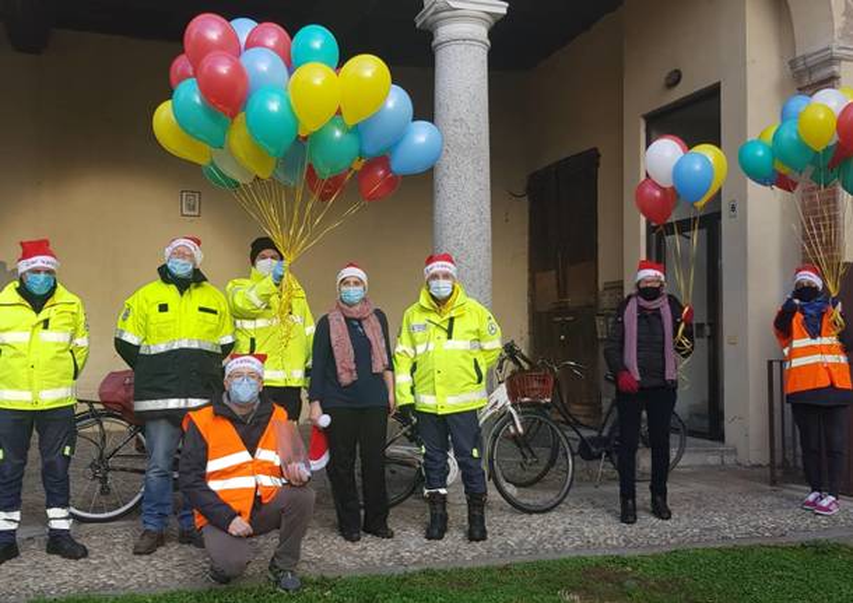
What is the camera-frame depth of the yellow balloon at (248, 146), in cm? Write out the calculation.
Edge pixels: (231, 122), (269, 178)
Physical size parallel to the image plane ≈ 39.1 cm
Size in the image = √((269 - 231)² + (178 - 122)²) = 68 px
Focal length ≈ 850 px
Distance = focal length × physical size / size in the image = 850 × 39.1 / 68 = 488.8 cm
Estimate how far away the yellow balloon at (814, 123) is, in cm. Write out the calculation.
Edge pixels: (817, 102), (817, 152)
Physical size parallel to the image plane ≈ 33.7 cm
Size in the image = 152 - 102 = 50 px
Distance = focal length × physical size / size in the image = 850 × 33.7 / 50 = 572.9 cm
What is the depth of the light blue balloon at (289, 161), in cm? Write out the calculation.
Edge pixels: (299, 139), (284, 185)
Physical size parallel to the image plane ≈ 29.7 cm
Size in the image = √((299 - 284)² + (185 - 139)²) = 48 px
Distance = focal length × physical size / size in the image = 850 × 29.7 / 48 = 525.9 cm
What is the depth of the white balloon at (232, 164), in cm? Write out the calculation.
Edge pixels: (214, 149), (248, 183)
Physical size parallel to the image plane ≈ 29.5 cm
Size in the image = √((248 - 214)² + (183 - 149)²) = 48 px
Distance = focal length × physical size / size in the image = 850 × 29.5 / 48 = 522.4 cm
